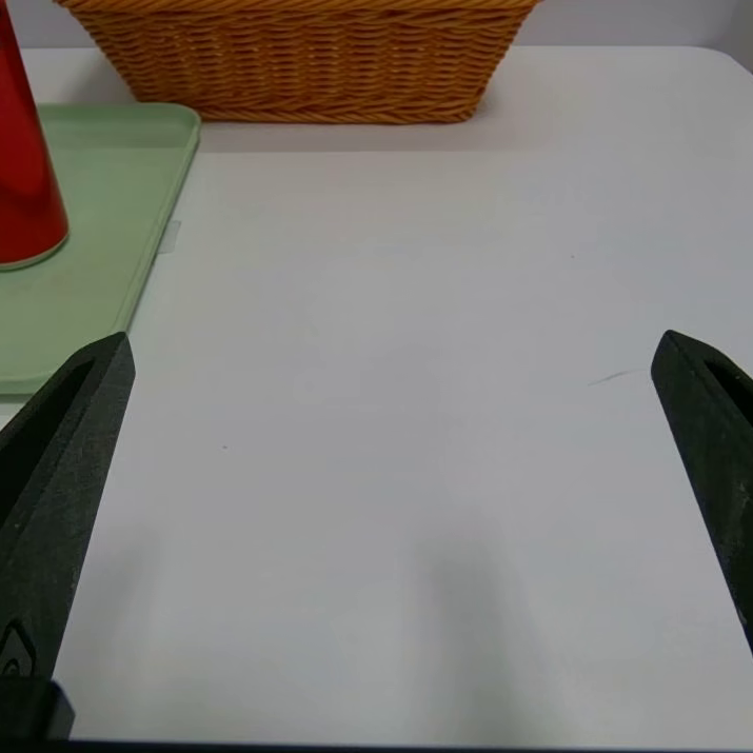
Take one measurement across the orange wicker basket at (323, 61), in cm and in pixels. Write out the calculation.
Physical size ≈ 23.8 cm
Edges: (111, 61), (499, 61)
Size in pixels = 499 - 111 = 388 px
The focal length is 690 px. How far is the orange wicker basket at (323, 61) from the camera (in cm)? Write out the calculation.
Depth = focal length * physical size / size in pixels = 690 * 23.8 / 388 = 42.3 cm
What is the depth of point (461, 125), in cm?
44.7
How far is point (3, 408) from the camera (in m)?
0.262
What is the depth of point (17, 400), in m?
0.265
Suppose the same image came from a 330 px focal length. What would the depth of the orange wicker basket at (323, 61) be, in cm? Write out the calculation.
Depth = focal length * physical size / size in pixels = 330 * 23.8 / 388 = 20.2 cm
